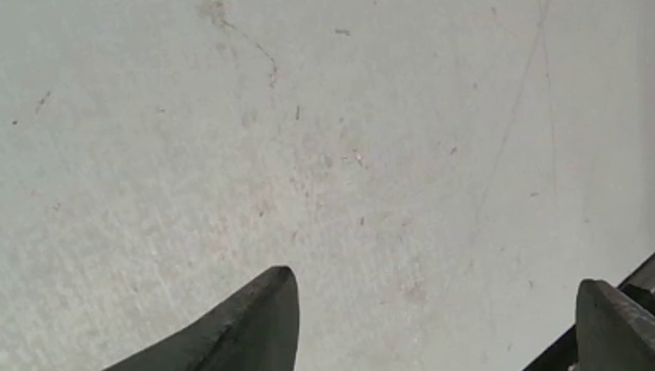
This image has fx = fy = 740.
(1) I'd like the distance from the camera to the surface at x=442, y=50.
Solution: 334 millimetres
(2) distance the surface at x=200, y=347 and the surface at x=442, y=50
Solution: 254 millimetres
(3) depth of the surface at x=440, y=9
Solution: 327 millimetres
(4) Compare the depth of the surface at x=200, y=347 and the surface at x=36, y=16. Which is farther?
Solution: the surface at x=36, y=16
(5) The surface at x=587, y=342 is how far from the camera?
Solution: 131 millimetres
